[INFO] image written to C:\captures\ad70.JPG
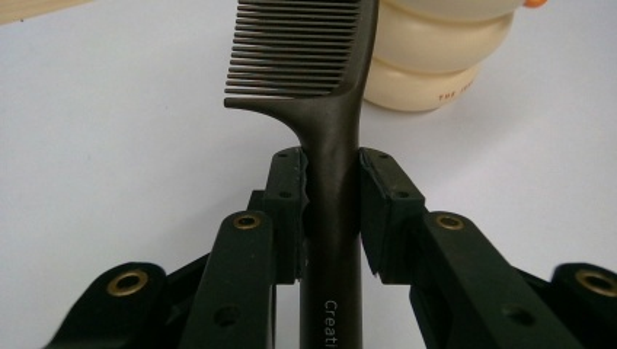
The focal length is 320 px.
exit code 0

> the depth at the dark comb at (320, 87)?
Approximately 4 in.
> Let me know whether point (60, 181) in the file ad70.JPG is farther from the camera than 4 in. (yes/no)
Yes.
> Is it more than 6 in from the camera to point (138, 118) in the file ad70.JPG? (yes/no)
Yes.
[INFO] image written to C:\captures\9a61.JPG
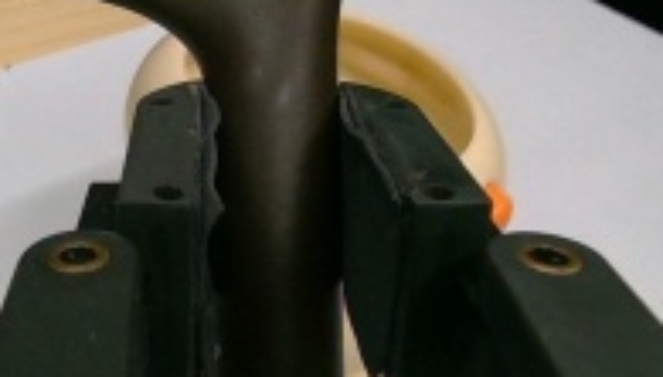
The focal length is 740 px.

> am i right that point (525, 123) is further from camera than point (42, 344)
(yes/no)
Yes.
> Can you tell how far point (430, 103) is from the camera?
Approximately 9 in.
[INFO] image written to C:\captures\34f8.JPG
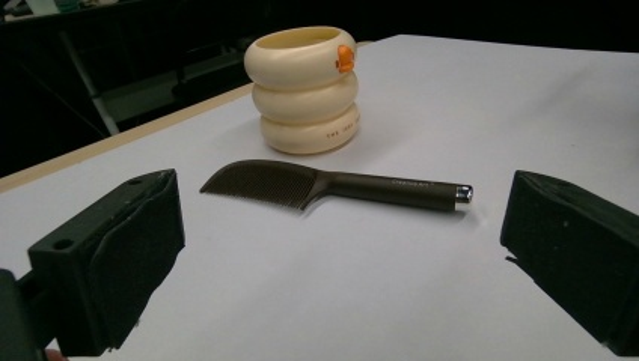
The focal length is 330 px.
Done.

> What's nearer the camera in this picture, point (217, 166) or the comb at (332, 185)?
The comb at (332, 185).
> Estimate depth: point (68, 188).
Approximately 12 in.
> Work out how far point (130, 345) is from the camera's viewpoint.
Approximately 7 in.
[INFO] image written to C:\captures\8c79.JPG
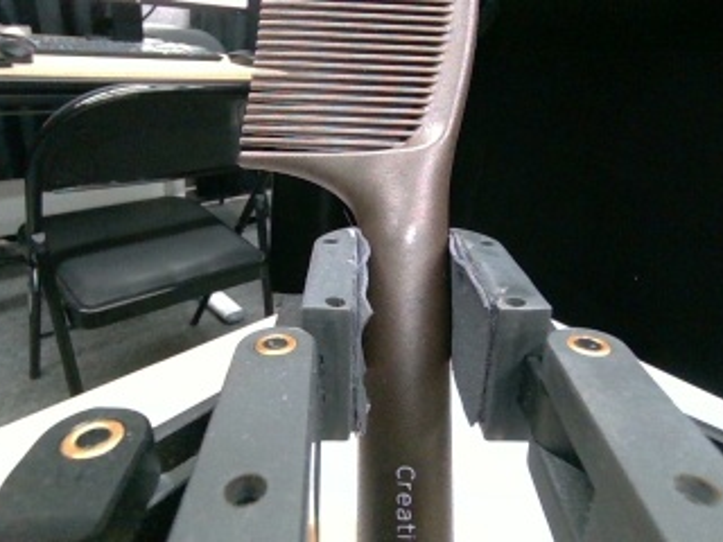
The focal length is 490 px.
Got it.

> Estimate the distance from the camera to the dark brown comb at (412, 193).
Approximately 4 in.
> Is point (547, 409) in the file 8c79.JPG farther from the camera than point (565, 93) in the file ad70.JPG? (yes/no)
No.
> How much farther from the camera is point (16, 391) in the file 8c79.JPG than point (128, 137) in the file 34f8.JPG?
29 in.
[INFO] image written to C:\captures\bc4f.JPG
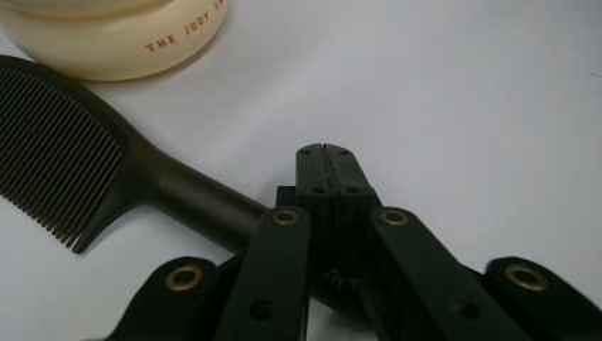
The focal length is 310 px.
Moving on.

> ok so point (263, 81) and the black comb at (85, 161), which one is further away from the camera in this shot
Point (263, 81).
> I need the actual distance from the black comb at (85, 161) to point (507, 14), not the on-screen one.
Approximately 9 in.
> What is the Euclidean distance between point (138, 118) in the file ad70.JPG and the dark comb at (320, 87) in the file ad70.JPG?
Approximately 6 in.
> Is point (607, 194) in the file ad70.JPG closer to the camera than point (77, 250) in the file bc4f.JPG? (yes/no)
No.
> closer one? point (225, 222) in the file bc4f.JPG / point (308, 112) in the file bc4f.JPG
Point (225, 222) in the file bc4f.JPG.
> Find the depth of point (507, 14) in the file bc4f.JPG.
Approximately 7 in.
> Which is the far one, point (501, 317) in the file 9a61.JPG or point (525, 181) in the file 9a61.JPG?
Point (525, 181) in the file 9a61.JPG.
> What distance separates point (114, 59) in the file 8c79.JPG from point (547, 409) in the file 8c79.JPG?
Approximately 51 in.
